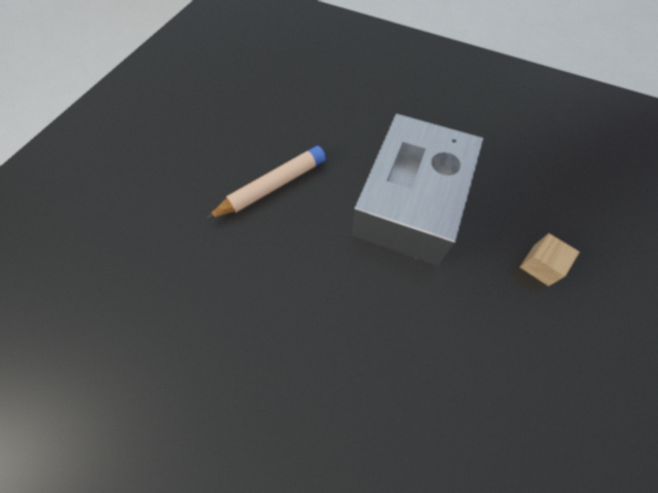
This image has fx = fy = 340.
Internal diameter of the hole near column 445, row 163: 29 millimetres
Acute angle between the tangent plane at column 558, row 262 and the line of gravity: 90 deg
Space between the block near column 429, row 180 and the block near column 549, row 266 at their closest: 76 millimetres
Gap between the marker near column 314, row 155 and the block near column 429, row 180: 61 millimetres
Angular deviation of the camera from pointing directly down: 26 deg
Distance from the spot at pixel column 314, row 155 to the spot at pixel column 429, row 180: 133 millimetres
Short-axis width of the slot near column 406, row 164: 25 millimetres
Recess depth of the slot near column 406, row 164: 21 millimetres
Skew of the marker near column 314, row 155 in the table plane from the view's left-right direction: 36 deg
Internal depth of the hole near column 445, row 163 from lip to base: 19 millimetres
